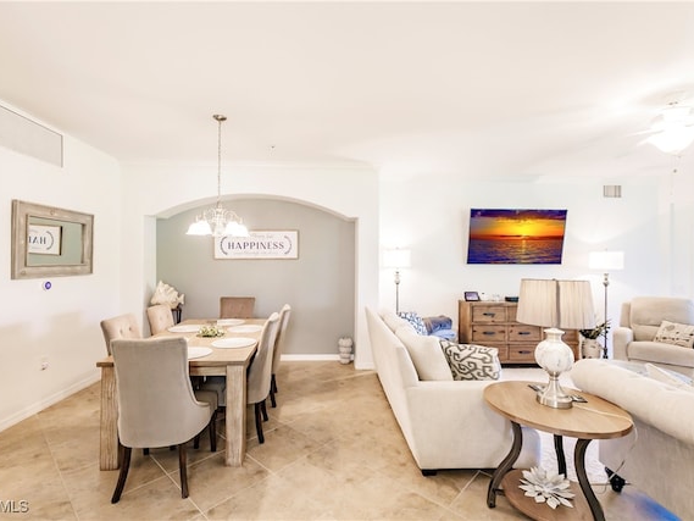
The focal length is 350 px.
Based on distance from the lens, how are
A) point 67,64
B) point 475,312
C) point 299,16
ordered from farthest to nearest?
point 475,312, point 67,64, point 299,16

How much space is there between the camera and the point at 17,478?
2.13 metres

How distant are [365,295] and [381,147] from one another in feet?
6.03

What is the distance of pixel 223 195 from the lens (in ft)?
14.4

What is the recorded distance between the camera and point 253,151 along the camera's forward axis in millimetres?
3881

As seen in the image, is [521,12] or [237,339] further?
[237,339]

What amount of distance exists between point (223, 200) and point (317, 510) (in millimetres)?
3851

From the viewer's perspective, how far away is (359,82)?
2.41 meters

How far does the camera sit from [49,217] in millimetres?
3116

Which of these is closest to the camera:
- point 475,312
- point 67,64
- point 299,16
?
point 299,16

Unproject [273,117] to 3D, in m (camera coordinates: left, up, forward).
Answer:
(0.64, 1.24, 2.98)

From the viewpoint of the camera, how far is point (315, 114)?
293 cm

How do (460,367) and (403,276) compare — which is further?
(403,276)

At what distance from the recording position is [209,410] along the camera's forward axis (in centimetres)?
222

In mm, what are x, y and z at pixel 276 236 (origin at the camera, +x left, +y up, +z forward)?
(992, 339, 4762)

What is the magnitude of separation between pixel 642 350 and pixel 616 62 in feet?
10.8

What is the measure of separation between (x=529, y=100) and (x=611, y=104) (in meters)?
0.66

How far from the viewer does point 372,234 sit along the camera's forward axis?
4.48m

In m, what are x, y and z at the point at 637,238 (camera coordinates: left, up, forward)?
(-4.25, 0.32, 5.24)

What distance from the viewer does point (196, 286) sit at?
4692 millimetres

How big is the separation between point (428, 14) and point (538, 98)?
1.39m

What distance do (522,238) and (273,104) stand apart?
156 inches

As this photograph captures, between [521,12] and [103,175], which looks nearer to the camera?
[521,12]
